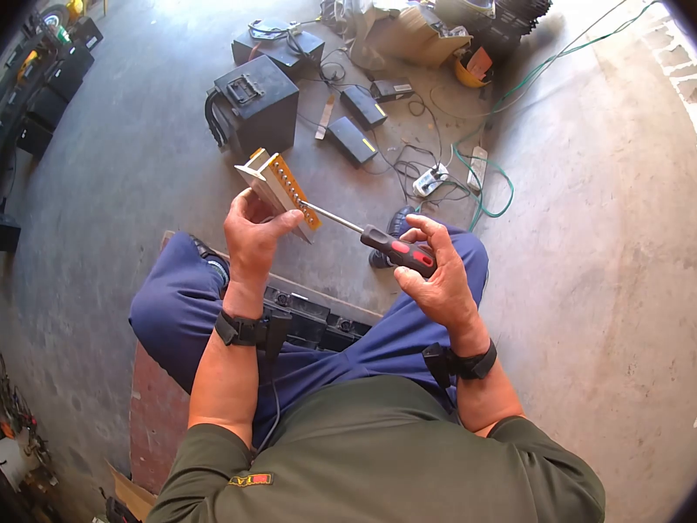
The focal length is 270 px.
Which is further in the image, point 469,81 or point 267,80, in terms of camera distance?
point 469,81

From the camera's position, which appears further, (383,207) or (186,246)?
(383,207)

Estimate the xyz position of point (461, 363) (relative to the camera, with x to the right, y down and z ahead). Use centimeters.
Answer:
(15.5, 14.0, 32.5)

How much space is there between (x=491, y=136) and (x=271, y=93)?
103.8cm

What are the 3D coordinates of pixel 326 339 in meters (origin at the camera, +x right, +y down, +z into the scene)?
(-0.050, 0.176, 0.584)

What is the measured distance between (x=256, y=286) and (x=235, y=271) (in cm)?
3.4

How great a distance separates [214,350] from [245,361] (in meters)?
0.044

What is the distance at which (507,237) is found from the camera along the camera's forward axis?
33.42 inches

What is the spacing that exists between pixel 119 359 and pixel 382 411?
44.12 inches

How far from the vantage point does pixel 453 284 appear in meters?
0.297

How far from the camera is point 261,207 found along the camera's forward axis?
1.275 ft

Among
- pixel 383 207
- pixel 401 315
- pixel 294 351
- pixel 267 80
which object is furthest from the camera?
pixel 383 207

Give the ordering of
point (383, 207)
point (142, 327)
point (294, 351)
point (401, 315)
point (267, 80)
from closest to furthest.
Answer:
point (142, 327) < point (294, 351) < point (401, 315) < point (267, 80) < point (383, 207)

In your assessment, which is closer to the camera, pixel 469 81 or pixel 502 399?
pixel 502 399

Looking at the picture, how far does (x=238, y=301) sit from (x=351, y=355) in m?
0.251

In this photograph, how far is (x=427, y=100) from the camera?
106.0 cm

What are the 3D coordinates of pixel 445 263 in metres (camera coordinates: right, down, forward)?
(0.114, 0.002, 0.299)

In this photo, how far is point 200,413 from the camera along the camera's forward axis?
0.269 m

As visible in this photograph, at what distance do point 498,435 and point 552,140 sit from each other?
3.180 ft

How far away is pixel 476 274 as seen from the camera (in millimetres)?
520

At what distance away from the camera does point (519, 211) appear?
822 millimetres

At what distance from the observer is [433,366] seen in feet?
1.135

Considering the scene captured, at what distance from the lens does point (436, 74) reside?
1058mm
